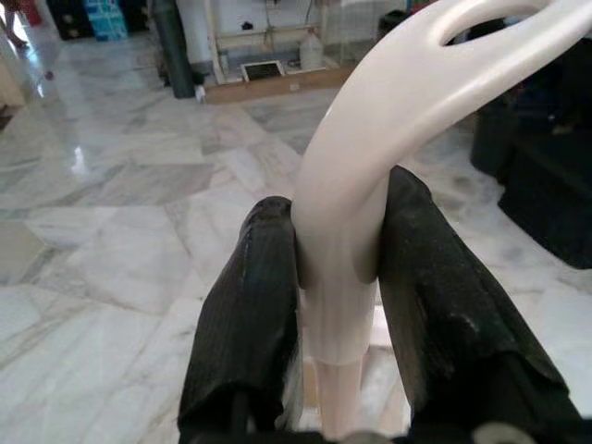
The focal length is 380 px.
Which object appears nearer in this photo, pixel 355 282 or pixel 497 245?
pixel 355 282

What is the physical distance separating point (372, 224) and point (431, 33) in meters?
0.035

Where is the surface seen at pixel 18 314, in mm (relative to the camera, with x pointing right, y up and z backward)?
(-728, -244, -973)

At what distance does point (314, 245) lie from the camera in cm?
7.6

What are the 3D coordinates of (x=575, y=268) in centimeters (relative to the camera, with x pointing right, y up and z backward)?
(73.3, -12.8, -98.7)

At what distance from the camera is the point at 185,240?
1155 millimetres

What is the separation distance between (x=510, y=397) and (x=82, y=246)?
4.273 feet

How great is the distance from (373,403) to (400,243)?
2.605 ft

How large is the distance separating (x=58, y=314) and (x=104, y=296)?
0.369ft

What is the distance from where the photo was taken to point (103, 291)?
3.325ft

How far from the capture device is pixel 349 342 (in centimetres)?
10.5

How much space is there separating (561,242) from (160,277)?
1090mm

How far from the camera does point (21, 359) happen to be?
0.876 meters

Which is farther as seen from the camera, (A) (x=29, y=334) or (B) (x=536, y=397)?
(A) (x=29, y=334)

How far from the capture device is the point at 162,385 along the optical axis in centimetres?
81.3

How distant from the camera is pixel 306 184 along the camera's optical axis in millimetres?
73

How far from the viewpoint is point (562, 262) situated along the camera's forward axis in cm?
100.6

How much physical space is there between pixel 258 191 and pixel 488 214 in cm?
76.1

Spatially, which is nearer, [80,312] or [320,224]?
[320,224]

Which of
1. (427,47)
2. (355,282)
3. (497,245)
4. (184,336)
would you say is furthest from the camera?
(497,245)

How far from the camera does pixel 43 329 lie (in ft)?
3.059

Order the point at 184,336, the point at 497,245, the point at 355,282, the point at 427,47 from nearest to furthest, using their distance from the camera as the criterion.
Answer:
the point at 427,47, the point at 355,282, the point at 184,336, the point at 497,245

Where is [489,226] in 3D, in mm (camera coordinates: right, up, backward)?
(583, -18, -1134)
